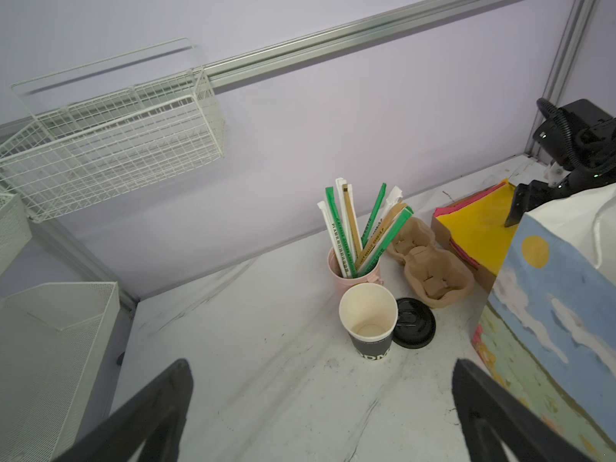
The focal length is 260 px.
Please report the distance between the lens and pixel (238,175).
Roughly 58.4 centimetres
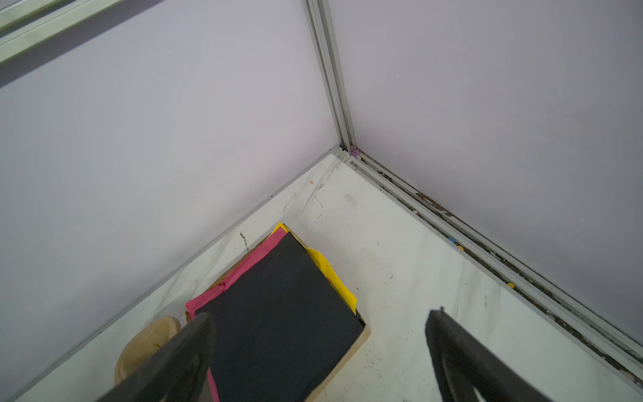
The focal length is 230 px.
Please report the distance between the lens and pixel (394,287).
Roughly 34.7 centimetres
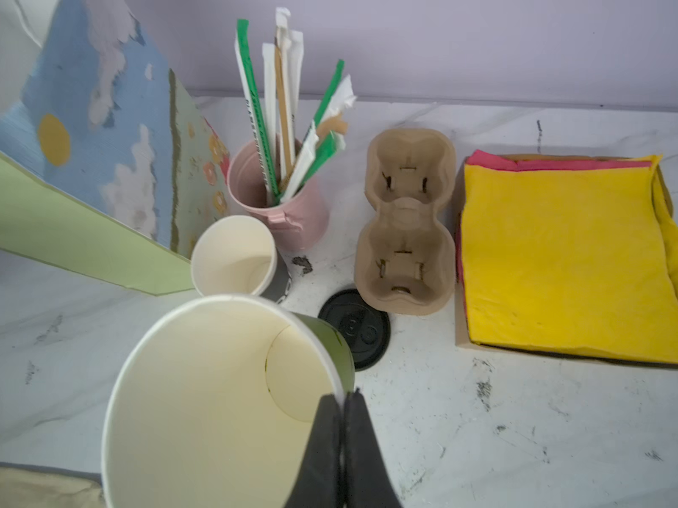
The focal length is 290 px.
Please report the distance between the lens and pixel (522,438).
Roughly 29.8 centimetres
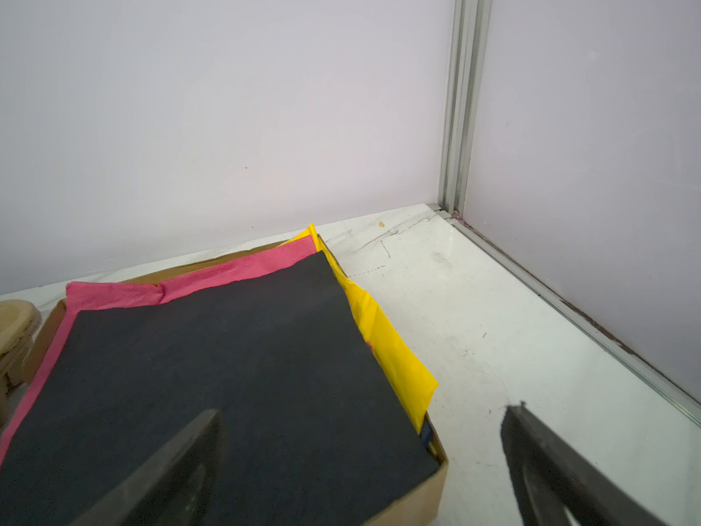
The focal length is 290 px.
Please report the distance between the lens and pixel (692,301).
Roughly 22.8 centimetres
